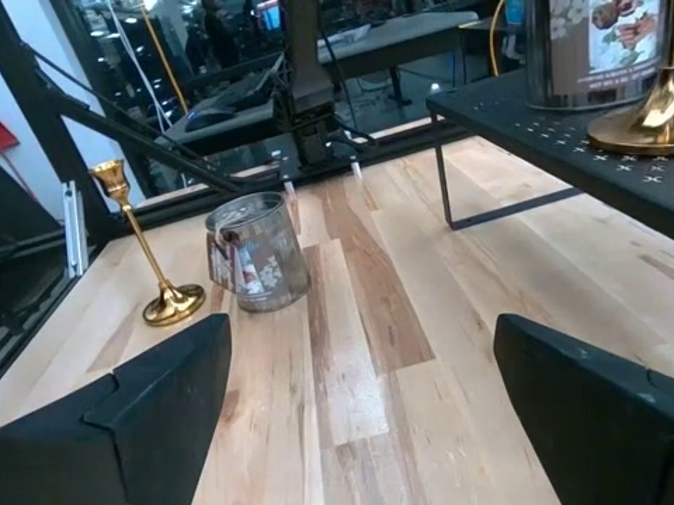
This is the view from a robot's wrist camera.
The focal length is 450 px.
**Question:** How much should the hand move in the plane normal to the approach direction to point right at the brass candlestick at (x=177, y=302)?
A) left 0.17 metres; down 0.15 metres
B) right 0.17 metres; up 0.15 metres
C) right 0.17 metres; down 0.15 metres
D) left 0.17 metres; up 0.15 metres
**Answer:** A

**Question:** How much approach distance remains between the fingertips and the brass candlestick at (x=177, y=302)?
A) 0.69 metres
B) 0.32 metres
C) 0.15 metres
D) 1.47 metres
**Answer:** B

